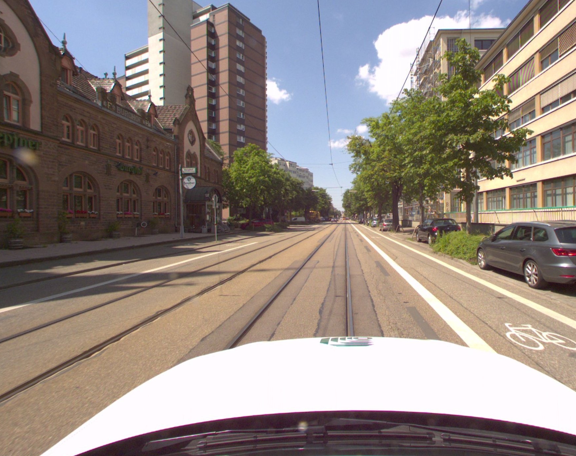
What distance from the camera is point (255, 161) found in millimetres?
39118

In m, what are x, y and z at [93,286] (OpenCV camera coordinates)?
(-4.43, 1.33, 8.48)

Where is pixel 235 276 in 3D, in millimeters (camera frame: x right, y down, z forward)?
(-1312, 1255, 8988)

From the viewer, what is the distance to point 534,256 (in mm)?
6100

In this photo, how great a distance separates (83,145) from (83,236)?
5.17 metres

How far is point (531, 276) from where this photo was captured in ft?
20.5

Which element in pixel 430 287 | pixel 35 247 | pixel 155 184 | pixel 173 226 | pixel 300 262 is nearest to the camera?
pixel 430 287

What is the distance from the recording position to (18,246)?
1590 centimetres

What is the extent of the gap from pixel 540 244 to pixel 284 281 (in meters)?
5.78

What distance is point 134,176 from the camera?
2510 centimetres

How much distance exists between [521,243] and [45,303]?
9.95 meters

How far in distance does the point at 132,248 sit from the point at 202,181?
17412 mm

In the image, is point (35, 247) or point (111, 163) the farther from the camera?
point (111, 163)

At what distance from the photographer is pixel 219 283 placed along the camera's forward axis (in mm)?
8179

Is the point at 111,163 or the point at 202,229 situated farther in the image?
the point at 202,229

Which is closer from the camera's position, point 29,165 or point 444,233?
point 444,233

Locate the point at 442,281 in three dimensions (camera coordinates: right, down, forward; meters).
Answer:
(3.67, 1.25, 7.09)

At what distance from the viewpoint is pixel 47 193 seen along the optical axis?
17.9 metres

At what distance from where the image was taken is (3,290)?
29.4 feet

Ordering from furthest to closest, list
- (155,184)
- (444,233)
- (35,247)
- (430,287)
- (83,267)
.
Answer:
(155,184)
(35,247)
(444,233)
(83,267)
(430,287)

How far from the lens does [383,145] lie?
20405 mm

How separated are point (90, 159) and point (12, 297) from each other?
50.6 ft

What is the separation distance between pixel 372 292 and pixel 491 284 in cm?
296
